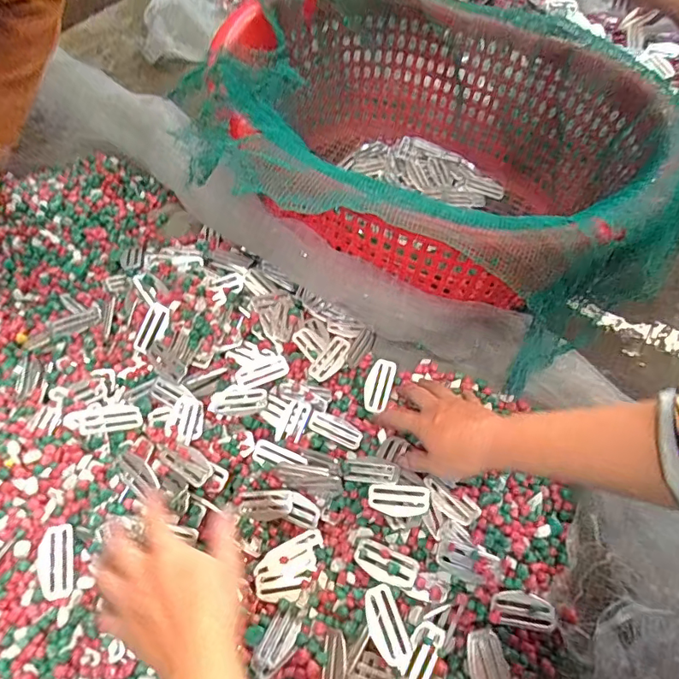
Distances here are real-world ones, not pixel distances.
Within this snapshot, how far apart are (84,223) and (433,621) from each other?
63.4 centimetres

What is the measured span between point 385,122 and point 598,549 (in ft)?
2.191

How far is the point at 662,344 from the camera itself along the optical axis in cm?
60.8

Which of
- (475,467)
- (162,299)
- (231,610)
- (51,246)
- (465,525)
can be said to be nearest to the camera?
(231,610)

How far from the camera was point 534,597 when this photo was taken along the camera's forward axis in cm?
43.9

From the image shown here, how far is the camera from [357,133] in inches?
31.09

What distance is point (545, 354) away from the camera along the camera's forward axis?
0.556m

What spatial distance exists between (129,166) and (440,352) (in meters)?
0.544

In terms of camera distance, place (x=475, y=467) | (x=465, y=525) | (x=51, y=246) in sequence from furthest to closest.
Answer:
(x=51, y=246) → (x=465, y=525) → (x=475, y=467)

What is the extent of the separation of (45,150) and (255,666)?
29.18 inches

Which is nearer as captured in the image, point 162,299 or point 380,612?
point 380,612

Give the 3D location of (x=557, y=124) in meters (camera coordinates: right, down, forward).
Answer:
(0.299, -0.295, 0.663)

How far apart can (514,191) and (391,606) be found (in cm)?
60.8

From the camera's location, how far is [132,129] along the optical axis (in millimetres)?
712

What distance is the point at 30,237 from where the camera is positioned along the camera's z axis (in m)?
0.640

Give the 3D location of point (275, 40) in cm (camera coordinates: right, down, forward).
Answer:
(-7.8, -36.6, 59.1)

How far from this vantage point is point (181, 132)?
464mm

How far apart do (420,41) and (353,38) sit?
95mm

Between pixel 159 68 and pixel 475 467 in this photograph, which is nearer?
pixel 475 467

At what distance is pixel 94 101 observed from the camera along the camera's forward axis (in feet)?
2.319

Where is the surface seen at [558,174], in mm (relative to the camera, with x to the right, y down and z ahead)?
(311, -235, 685)

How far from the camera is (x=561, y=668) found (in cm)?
42.8

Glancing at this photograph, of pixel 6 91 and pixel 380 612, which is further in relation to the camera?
pixel 6 91
